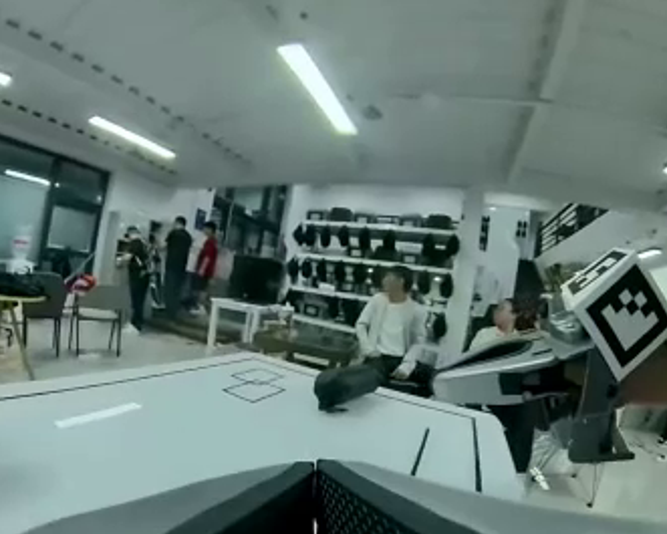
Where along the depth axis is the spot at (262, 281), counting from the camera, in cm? 307.8 cm
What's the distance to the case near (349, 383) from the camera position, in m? 0.459 m
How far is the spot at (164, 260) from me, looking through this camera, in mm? 4438 mm
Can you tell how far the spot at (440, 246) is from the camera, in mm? 3237 mm
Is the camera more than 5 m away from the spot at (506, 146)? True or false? False
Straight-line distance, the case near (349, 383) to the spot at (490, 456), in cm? 23.6 cm
